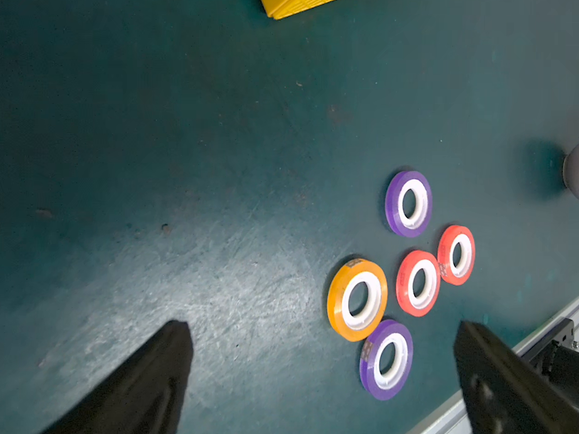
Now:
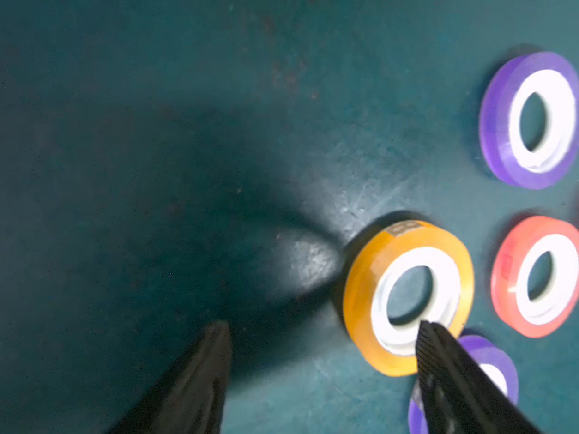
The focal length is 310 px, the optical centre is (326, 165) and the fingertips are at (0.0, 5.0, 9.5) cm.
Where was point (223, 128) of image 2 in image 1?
[276, 222]
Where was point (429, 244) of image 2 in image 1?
[366, 270]
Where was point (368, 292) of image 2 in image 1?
[339, 298]
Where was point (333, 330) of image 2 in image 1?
[322, 321]
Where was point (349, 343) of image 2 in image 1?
[329, 327]
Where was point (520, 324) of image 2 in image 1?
[411, 310]
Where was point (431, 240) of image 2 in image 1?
[367, 268]
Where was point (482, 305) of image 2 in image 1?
[392, 301]
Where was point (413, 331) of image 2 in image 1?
[361, 318]
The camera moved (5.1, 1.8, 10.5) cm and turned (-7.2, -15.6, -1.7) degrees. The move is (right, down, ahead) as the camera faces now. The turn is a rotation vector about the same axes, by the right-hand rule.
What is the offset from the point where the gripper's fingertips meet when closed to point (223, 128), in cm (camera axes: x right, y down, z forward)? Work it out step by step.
Same point in image 1: (276, 222)
Lens distortion: small
With the camera's turn undone = (276, 222) rotated by (7.2, 15.6, 1.7) degrees = (360, 182)
Shift in x = 360 - 223 = 137 px
Pixels from centre = 360 - 326 = 34 px
Depth = (focal length · move right - pixels from centre · move ahead) / shift = (310 · 5.1 - 34 · 10.5) / 137 = (1581 - 357) / 137 = 1224 / 137 = 8.9 cm
Right of the camera = (x - centre x) · depth / focal length = (223 - 326) · 8.9 / 310 = -3.0 cm
Down from the camera = (y - centre y) · depth / focal length = (128 - 165) · 8.9 / 310 = -1.1 cm
Offset = (right, down, depth) - fingertips = (-3.0, -1.1, 8.9) - (0.0, 5.0, 9.5) = (-3.0, -6.1, -0.6) cm
Would the fingertips close on that exact spot? no
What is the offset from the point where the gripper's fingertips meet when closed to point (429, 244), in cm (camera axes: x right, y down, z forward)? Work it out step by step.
Same point in image 1: (366, 270)
Lens distortion: small, but non-square pixels can throw off triangulation
Depth ≈ 11.1 cm
Right of the camera ≈ 3.7 cm
Down from the camera ≈ 2.6 cm
Offset = (right, down, depth) - fingertips = (3.7, 2.6, 11.1) - (0.0, 5.0, 9.5) = (3.7, -2.4, 1.6) cm
Would the fingertips close on that exact spot? no
